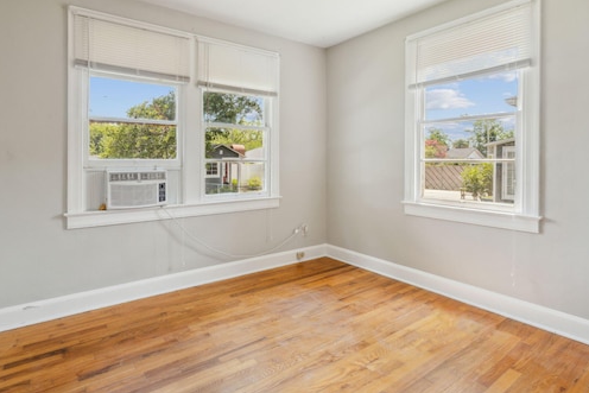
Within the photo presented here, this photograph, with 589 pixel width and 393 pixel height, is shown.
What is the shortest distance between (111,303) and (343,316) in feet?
6.59

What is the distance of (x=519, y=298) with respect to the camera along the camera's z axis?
2867 mm

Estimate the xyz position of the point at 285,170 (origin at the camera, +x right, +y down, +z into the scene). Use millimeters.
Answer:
(-127, -328, 4010)

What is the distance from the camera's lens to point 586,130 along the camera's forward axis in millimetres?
2490

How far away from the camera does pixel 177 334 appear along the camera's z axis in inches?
94.9

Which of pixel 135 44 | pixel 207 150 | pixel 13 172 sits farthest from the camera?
pixel 207 150

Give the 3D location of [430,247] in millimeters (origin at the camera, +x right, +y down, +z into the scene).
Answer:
(1313, 488, 3416)

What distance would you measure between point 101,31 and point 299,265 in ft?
10.4

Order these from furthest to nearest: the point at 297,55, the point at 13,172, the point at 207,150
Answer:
the point at 297,55 → the point at 207,150 → the point at 13,172

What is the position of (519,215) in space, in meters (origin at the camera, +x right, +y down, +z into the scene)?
(1.75, 0.14, 2.80)

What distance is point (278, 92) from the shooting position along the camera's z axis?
3.83m

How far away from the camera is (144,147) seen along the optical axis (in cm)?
295

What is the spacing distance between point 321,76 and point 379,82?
0.87 metres

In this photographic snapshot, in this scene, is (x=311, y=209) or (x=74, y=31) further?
(x=311, y=209)

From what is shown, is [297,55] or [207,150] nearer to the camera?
[207,150]

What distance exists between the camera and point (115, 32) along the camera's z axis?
2.67m

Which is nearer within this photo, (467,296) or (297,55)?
(467,296)

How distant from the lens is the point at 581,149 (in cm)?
252

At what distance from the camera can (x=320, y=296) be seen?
319cm

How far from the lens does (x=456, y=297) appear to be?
10.6 ft

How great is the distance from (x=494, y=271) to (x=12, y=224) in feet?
12.8

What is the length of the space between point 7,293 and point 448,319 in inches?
135

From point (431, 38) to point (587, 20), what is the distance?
1124 millimetres
